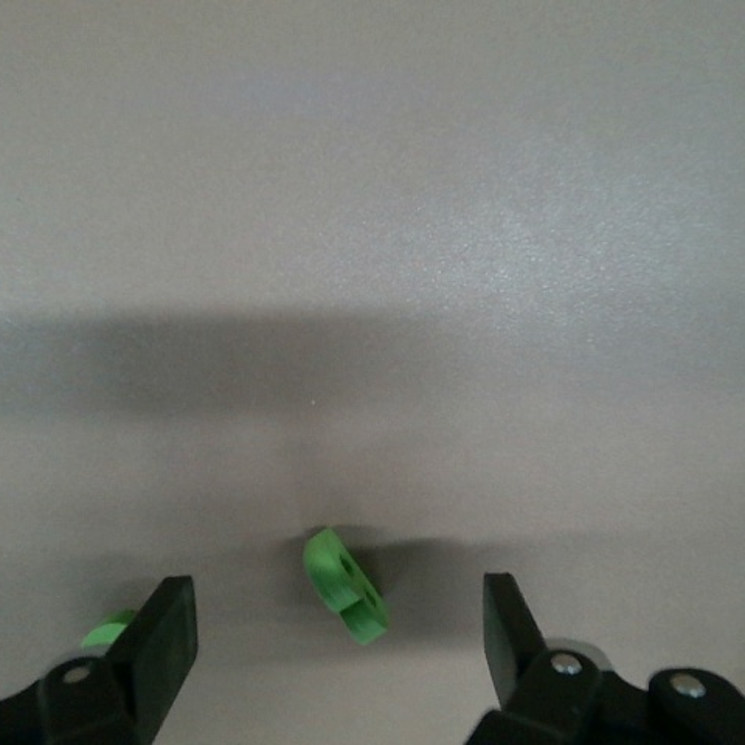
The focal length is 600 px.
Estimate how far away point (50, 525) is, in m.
0.178
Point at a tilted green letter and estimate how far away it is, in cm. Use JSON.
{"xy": [348, 585], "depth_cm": 16.3}
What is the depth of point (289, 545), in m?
0.180
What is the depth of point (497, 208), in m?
0.169
